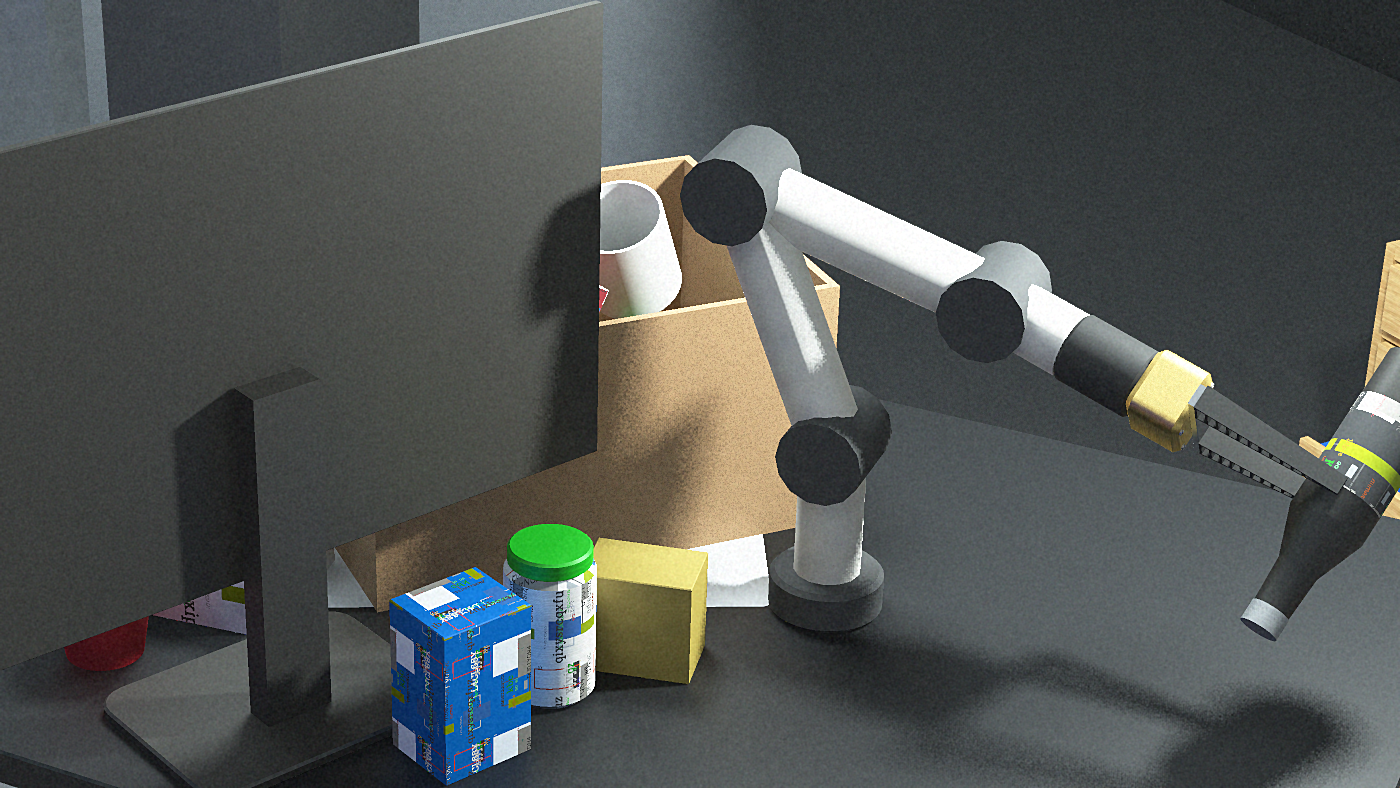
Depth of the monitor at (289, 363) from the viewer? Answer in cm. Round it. 199 centimeters
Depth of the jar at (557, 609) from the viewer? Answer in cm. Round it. 207 centimeters
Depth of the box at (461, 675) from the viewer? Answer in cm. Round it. 199 centimeters
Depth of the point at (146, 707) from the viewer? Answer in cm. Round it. 209 centimeters
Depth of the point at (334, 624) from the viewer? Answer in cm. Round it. 220 centimeters
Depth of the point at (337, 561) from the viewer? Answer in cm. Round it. 230 centimeters
